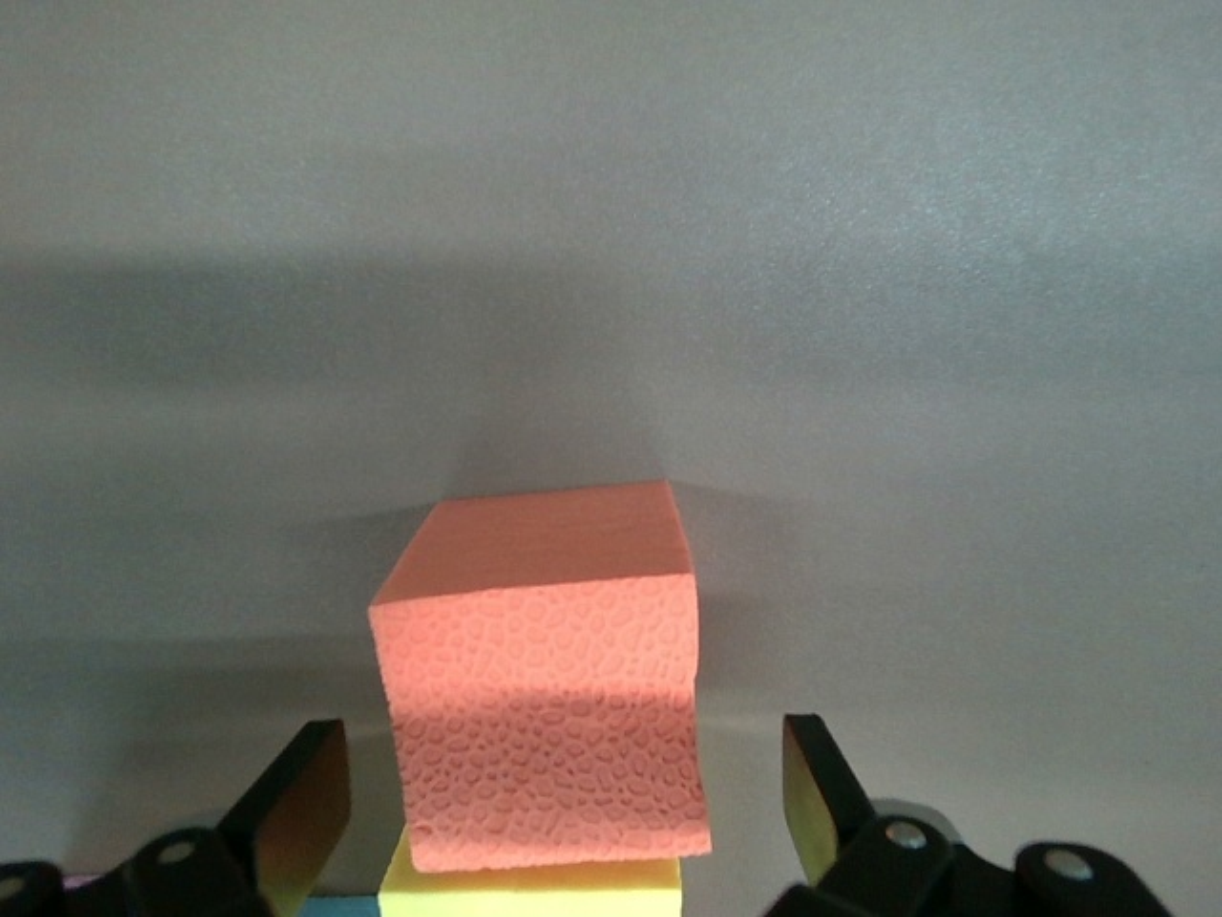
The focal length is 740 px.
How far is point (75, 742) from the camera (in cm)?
20.7
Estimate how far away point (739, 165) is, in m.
0.170
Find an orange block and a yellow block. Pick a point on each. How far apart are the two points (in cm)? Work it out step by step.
Orange block: pixel (531, 616), depth ≈ 13.1 cm
Yellow block: pixel (592, 889), depth ≈ 14.6 cm
Difference in the image plane ≈ 5.9 cm
Depth difference = 14.6 − 13.1 = 1.5 cm
Distance = √(difference in the image plane² + depth difference²) = √(5.9² + 1.5²) = 6.1 cm
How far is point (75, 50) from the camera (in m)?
0.164
